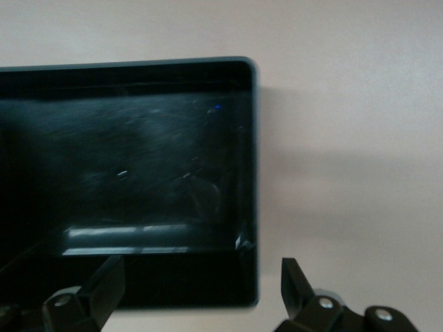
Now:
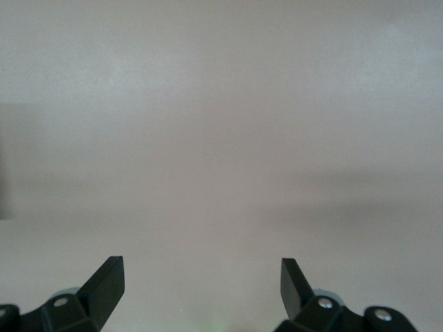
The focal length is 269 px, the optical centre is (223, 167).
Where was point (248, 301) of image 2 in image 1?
out of view
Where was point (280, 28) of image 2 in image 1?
[286, 11]
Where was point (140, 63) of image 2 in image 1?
[42, 42]
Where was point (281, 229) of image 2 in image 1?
[250, 320]
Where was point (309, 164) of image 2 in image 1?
[305, 234]
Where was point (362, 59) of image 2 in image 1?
[411, 83]
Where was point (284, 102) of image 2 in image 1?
[277, 136]
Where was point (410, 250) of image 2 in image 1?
out of view
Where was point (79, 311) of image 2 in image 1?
on the gripper
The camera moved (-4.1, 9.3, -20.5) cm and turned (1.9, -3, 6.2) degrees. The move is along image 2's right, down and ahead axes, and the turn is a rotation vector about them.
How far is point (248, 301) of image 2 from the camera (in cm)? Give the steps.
Same point in image 1: out of view, so can't triangulate
Estimated depth ≈ 61.3 cm
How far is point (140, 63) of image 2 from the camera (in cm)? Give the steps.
Same point in image 1: (42, 42)
Lens distortion: small
With the camera's turn undone = (42, 42) rotated by (-1.9, 3, -6.2) degrees = (53, 75)
Parallax in x = 53 - 140 = -87 px
Pixels from centre = 53 - 223 = -170 px
Depth = (focal length · move right - pixels from centre · move ahead) / parallax = (269 · (-4.1) - (-170) · (-20.5)) / (-87) = (-1102.9 - 3485) / (-87) = -4587.9 / (-87) = 52.7 cm
